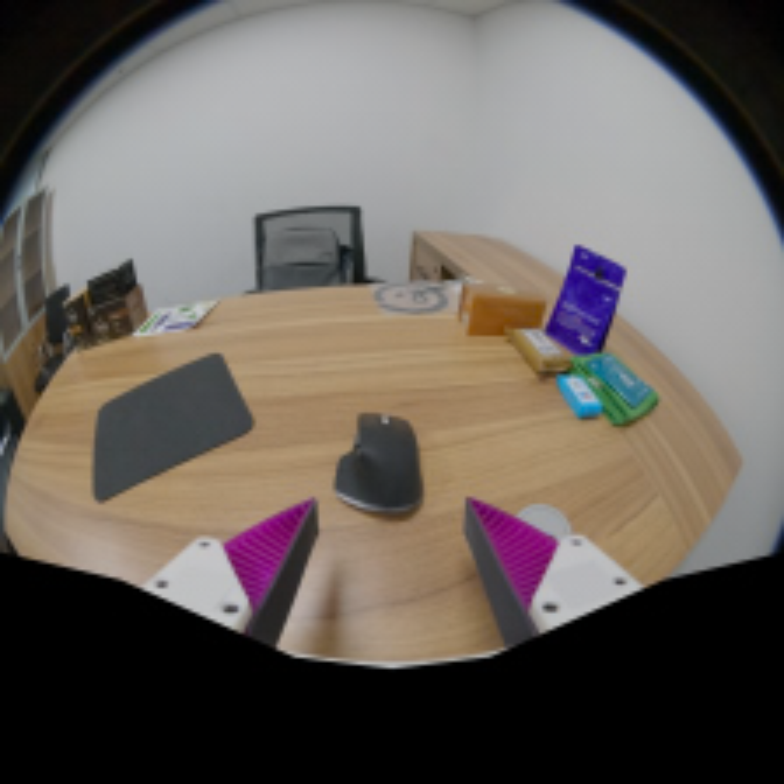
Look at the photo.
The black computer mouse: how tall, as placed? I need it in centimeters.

4.7 centimeters

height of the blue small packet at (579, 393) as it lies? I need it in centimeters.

2.3 centimeters

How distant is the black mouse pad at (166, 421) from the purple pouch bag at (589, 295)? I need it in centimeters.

70.7 centimeters

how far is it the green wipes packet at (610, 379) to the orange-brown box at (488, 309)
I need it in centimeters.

24.1 centimeters

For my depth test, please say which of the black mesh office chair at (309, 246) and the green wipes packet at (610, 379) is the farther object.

The black mesh office chair

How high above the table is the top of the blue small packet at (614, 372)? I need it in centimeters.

3.7 centimeters

